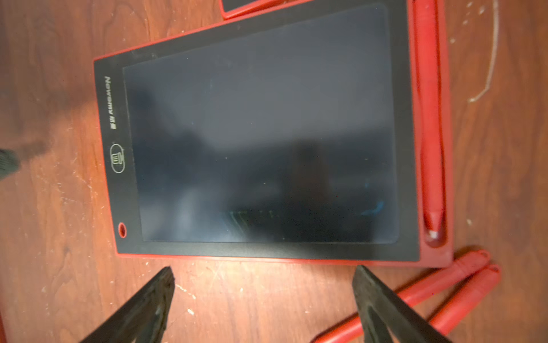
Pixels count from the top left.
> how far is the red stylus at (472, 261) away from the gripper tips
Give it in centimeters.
10.5
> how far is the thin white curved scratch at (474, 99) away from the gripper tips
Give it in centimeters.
13.2
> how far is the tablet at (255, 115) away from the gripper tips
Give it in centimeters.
8.5
